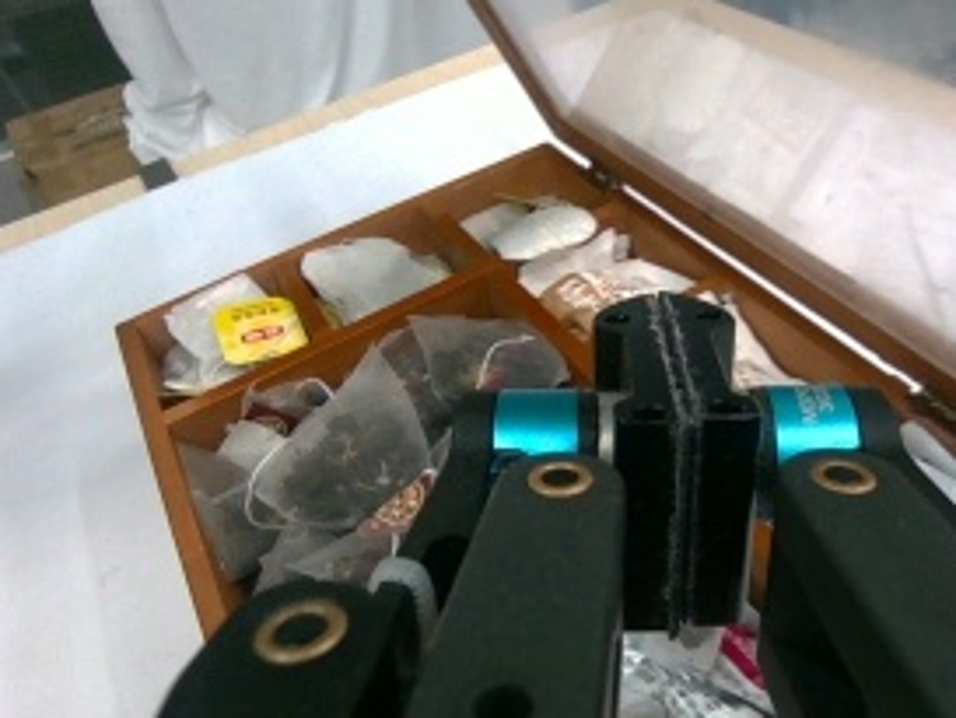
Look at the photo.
**will need to grip the yellow tag, how wide is it**
Approx. 2.7cm

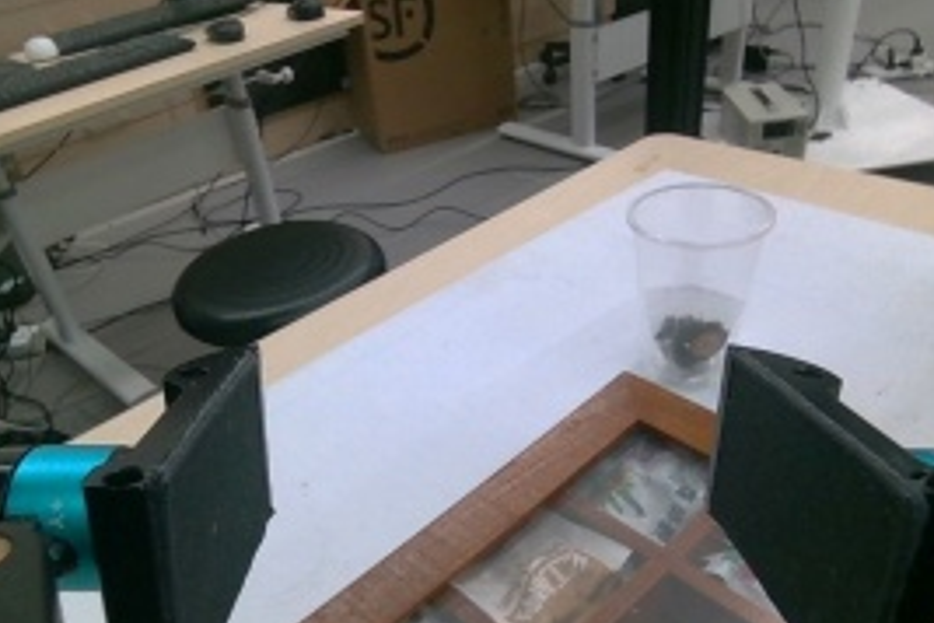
**will need to grip the cup, how wide is it**
Approx. 5.6cm

